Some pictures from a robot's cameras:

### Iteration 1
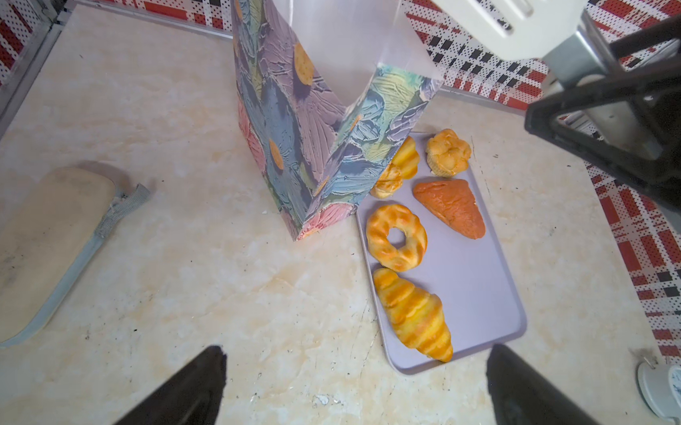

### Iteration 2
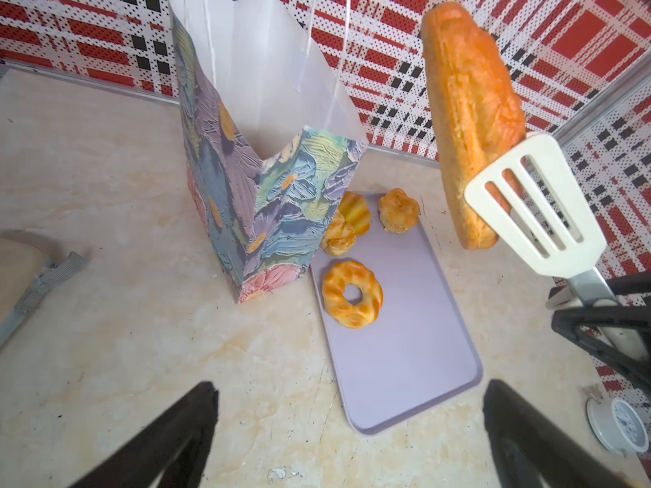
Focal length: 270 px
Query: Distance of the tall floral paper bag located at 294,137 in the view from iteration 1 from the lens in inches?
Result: 9.8 in
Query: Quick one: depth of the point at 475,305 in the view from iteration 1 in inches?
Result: 17.3 in
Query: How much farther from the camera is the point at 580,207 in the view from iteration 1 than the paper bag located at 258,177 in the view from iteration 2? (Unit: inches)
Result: 15.9 in
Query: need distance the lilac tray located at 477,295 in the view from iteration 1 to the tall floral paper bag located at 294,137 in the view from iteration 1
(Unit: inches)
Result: 15.4 in
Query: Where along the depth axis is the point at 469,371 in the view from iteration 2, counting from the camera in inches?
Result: 18.0 in
